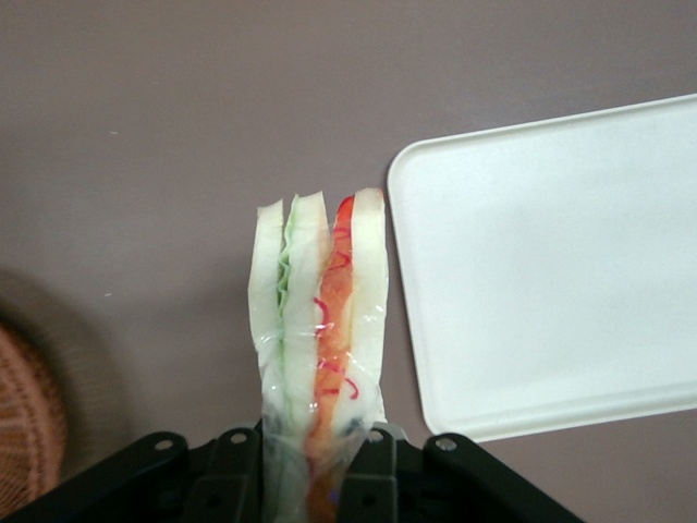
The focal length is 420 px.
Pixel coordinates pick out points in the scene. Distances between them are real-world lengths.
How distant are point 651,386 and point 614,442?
0.06m

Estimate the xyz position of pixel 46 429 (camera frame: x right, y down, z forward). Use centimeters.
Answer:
(-23.6, 12.6, 32.5)

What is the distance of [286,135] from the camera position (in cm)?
36.1

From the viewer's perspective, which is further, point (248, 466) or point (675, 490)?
point (675, 490)

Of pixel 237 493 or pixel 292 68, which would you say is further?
pixel 292 68

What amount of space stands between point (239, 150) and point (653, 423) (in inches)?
17.49

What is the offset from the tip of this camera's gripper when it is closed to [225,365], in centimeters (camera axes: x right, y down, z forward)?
(-10.1, 3.6, 21.7)

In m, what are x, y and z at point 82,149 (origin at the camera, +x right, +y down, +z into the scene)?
(-0.233, -0.101, 0.363)

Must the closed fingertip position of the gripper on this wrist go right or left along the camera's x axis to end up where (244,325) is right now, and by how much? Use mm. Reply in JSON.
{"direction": "left", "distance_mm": 83}

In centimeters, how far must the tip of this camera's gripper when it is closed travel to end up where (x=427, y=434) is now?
25.7

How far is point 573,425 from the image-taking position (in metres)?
0.38

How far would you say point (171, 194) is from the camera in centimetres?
36.6

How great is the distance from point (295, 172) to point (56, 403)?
0.27m

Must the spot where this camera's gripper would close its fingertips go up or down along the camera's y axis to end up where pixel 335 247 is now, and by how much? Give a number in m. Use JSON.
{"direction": "up", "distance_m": 0.059}

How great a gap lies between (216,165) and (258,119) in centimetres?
5.4

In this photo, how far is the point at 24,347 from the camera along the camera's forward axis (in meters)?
0.34

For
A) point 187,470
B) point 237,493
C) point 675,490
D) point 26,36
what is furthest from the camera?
point 675,490

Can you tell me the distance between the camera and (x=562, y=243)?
0.37 metres

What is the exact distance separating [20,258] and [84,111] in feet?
0.47

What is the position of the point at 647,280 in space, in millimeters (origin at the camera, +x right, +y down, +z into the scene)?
(261, 12, 369)

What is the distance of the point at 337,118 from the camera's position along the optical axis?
1.177 ft

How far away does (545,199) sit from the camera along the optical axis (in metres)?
0.36

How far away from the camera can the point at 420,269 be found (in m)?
0.37

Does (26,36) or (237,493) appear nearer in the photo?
(237,493)

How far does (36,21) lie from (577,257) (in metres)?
0.50

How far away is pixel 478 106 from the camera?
1.170 ft

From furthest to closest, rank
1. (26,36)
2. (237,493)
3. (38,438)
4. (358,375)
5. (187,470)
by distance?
(26,36) → (38,438) → (358,375) → (187,470) → (237,493)
